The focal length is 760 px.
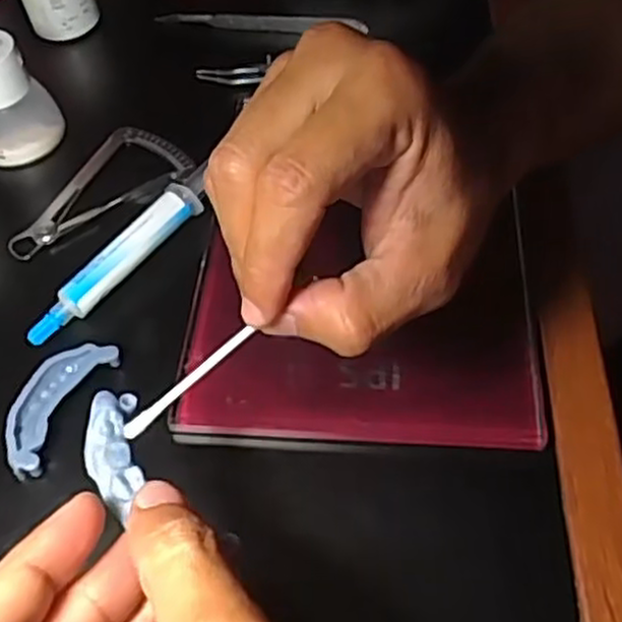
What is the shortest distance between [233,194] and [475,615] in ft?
0.559

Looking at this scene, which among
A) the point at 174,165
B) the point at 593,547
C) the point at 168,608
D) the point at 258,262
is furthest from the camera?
the point at 174,165

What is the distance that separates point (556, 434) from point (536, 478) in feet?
0.063

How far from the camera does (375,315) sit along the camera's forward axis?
0.758 feet

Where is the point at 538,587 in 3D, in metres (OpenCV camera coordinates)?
(0.079, 0.096, 0.282)

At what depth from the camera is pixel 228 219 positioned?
0.230m

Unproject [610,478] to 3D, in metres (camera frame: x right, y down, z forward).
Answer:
(0.110, 0.061, 0.294)

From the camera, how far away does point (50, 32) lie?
18.55 inches

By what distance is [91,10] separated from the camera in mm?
476

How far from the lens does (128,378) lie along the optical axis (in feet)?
1.114

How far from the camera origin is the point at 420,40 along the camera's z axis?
0.500m

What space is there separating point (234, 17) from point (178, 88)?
0.067 meters

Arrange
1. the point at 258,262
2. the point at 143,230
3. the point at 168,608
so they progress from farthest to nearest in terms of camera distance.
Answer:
the point at 143,230
the point at 258,262
the point at 168,608

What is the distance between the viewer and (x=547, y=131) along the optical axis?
0.296 metres

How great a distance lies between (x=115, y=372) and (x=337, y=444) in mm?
103

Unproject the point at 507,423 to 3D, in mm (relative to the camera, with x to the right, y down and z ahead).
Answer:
(77, 43, 309)

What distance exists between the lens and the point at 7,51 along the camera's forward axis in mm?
377

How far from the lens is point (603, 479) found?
0.293m

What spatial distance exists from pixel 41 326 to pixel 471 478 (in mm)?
195

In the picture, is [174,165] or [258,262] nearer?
[258,262]

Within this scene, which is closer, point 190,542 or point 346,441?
point 190,542

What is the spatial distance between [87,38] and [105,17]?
1.8 cm

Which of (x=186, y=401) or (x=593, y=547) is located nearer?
(x=593, y=547)
